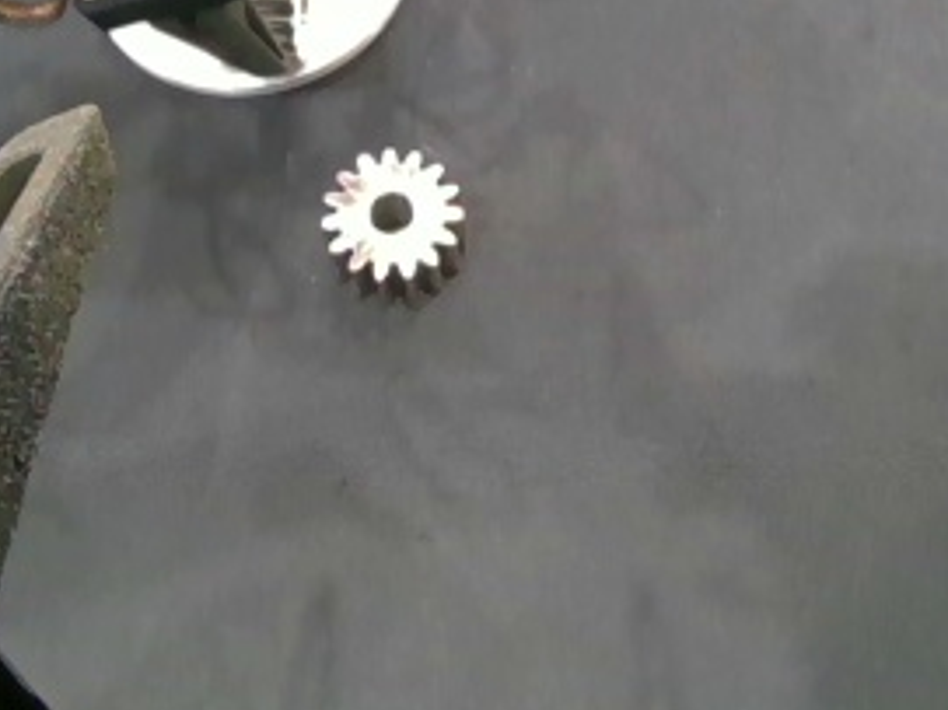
> Report the depth value at the smaller gear at [400, 215].
A: 212 millimetres B: 429 millimetres
B
> For a two-finger grasp, how wide is the smaller gear at [400, 215]?
A: 5 millimetres B: 50 millimetres C: 11 millimetres D: 23 millimetres
B
